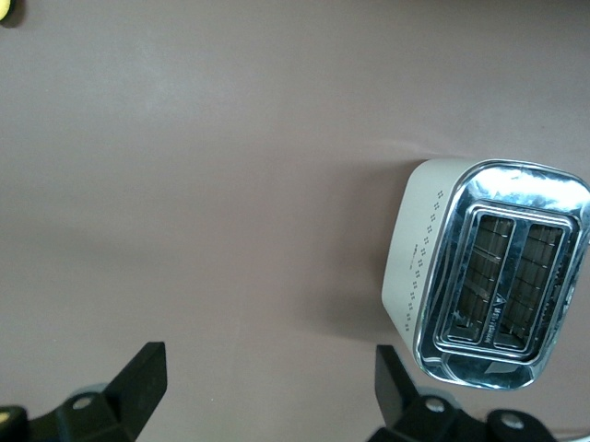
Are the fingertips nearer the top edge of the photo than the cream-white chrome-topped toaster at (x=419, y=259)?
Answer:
no
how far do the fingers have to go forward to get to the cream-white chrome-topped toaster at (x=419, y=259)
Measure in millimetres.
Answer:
239
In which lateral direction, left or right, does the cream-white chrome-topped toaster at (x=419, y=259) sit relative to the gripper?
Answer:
right
